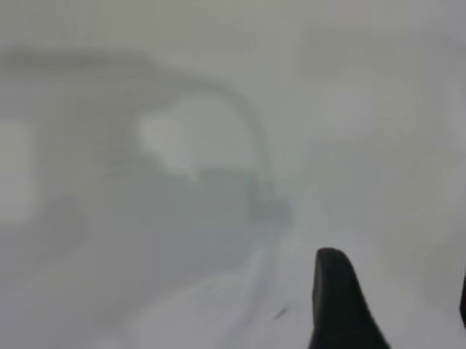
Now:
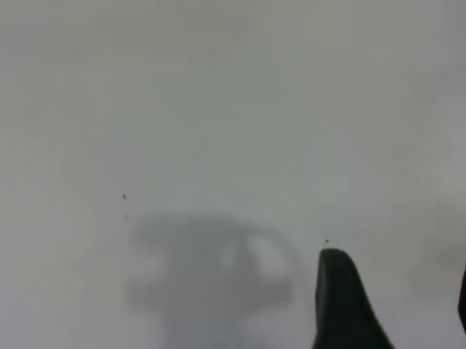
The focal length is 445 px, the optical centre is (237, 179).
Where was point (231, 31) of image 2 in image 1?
out of view
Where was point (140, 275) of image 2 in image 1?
out of view
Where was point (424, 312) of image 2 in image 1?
out of view
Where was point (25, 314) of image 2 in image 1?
out of view
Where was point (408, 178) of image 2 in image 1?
out of view
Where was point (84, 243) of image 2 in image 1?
out of view
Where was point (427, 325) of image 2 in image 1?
out of view
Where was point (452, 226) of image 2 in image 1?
out of view
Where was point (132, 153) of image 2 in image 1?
out of view
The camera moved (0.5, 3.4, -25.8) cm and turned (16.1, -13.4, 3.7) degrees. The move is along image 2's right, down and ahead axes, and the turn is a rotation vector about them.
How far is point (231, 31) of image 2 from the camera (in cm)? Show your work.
Match in image 1: out of view, so can't triangulate
Depth ≈ 43.7 cm
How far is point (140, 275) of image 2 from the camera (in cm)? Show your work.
Match in image 1: out of view, so can't triangulate
Depth ≈ 41.5 cm
